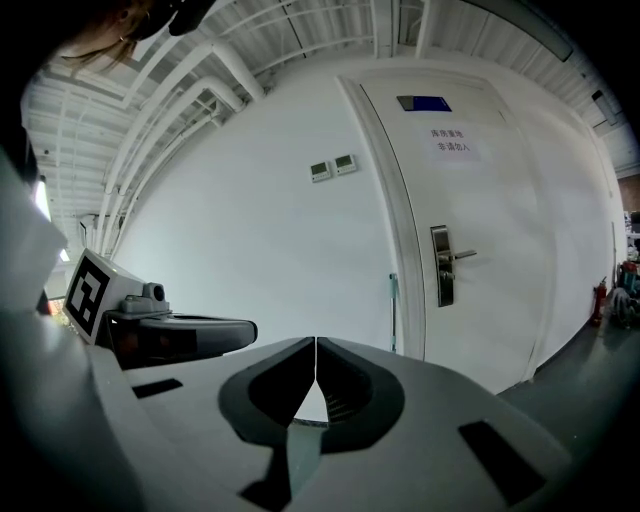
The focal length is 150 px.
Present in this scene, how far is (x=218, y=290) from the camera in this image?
825 millimetres

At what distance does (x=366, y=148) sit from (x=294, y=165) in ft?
1.134

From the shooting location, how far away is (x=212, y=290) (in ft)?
2.759

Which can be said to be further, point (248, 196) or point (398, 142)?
point (248, 196)

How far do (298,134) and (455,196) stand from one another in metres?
0.805

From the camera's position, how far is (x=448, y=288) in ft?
1.723

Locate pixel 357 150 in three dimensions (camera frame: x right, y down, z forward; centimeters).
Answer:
(16.9, -48.5, 59.0)

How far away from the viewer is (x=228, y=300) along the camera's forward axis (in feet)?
2.639

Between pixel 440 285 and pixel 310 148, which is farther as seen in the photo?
pixel 310 148

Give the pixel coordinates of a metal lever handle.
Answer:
[464,255]

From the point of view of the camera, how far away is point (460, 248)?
509 mm

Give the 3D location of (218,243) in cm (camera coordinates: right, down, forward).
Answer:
(-60.9, -8.5, 80.7)

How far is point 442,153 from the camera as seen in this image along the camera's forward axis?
1.628 ft

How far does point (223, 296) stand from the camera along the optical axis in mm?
815

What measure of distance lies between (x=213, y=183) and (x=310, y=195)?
0.700 m

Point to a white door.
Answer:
[480,181]

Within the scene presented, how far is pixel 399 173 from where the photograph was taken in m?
0.550

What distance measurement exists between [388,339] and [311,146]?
972 millimetres
